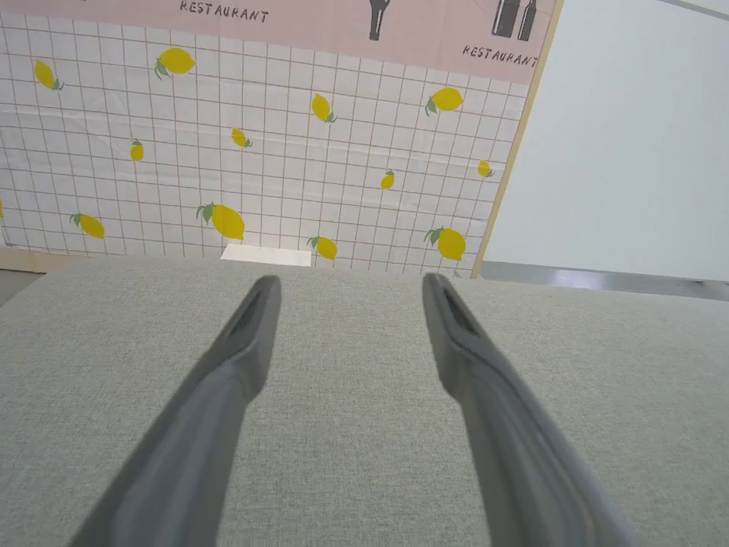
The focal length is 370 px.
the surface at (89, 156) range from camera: 797 millimeters
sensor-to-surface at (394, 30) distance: 763 millimeters
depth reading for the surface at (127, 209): 871 millimeters
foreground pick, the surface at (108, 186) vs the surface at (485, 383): The surface at (485, 383)
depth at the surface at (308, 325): 351 millimeters
